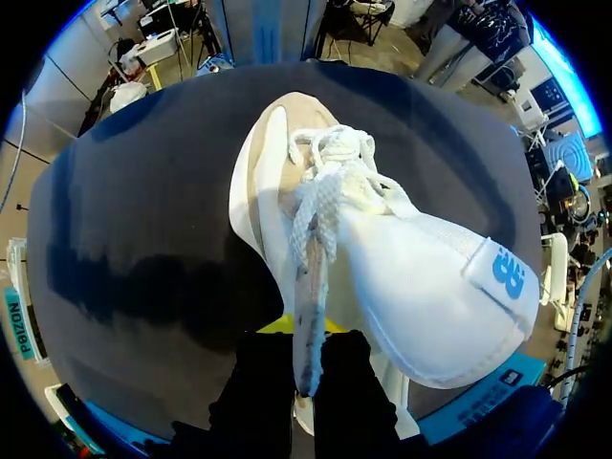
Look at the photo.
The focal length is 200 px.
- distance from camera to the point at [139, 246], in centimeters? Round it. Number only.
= 19
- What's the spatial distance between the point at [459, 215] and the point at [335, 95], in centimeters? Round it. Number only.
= 26
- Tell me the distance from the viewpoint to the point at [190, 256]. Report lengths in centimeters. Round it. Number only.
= 20
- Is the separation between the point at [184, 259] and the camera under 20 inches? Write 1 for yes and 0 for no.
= 1
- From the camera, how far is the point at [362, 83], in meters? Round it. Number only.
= 0.24
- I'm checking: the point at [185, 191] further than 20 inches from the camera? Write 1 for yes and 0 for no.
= 0
